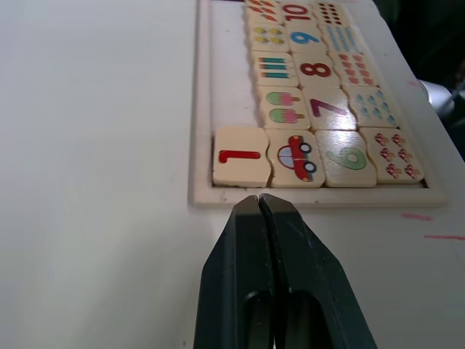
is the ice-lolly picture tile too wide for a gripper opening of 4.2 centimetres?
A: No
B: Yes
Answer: A
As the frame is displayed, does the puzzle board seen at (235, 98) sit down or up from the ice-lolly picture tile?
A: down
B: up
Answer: B
